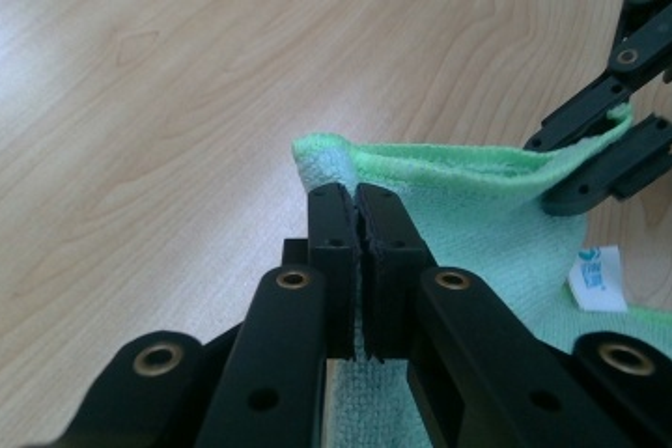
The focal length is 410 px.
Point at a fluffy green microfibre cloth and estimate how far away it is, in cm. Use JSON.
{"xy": [469, 189], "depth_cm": 12.2}
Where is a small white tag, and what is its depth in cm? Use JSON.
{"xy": [596, 273], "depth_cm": 18.2}
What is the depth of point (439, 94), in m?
0.228
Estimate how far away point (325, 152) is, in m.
0.121
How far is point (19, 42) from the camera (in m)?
0.218
